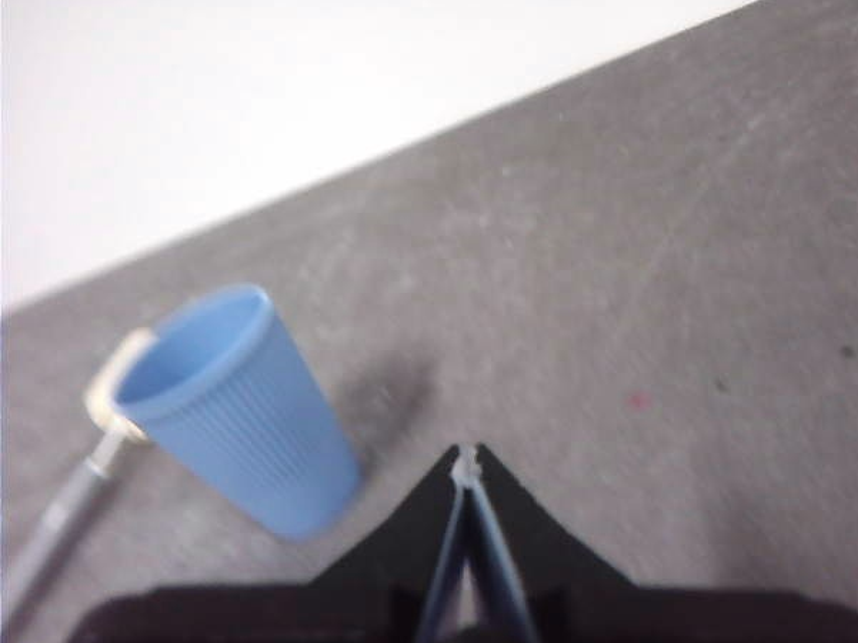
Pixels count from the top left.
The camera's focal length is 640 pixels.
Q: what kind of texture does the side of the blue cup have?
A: thin ridges running lengthwise
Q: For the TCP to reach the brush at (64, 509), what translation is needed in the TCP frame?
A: For the jaws to reach the brush at (64, 509), they need to travel 10.3 inches left, 7.2 inches down and 9.2 inches forward.
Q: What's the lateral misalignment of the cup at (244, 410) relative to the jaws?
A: To line the gripper up with the cup at (244, 410), it needs to move 3.7 inches left.
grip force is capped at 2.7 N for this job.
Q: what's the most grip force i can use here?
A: 2.7 N
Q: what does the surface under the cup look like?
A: flat, grey and a bit scuffed
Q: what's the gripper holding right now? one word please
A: nothing
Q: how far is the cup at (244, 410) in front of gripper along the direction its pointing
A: Looking down the gripper's axis, the fingertips are behind the cup at (244, 410) by 5.2 inches.
